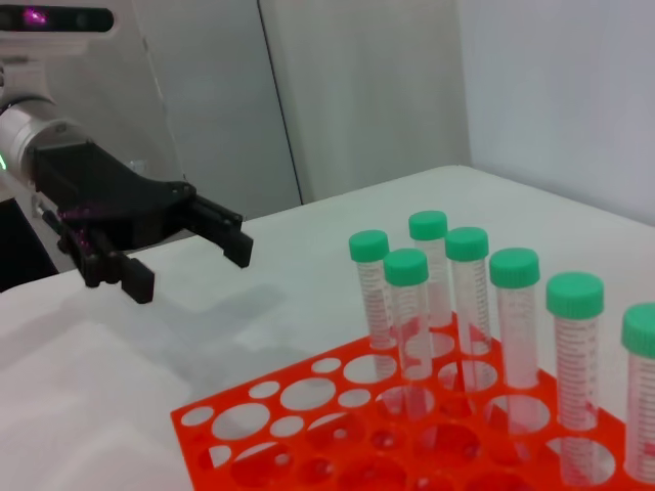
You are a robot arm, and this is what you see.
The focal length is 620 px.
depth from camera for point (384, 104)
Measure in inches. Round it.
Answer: 44 in
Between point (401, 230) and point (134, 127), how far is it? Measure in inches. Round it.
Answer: 55 in
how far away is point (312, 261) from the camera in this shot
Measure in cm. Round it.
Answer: 65 cm
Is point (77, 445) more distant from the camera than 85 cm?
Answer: no
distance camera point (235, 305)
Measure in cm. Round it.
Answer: 59 cm
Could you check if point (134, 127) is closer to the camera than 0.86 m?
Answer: no
